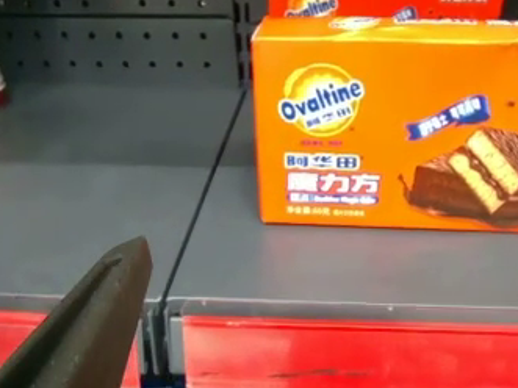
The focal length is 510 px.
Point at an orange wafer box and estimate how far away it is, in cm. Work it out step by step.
Position in the image: (443, 124)
Edges: (442, 229), (449, 21)
Apparent span = √((449 - 442)² + (229 - 21)²) = 208 px
Physical span ≈ 10.8 cm
Depth = focal length × physical span / apparent span = 510 × 10.8 / 208 = 26.5 cm
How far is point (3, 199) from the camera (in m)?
0.319
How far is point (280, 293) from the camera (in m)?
0.251
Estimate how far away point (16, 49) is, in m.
0.464
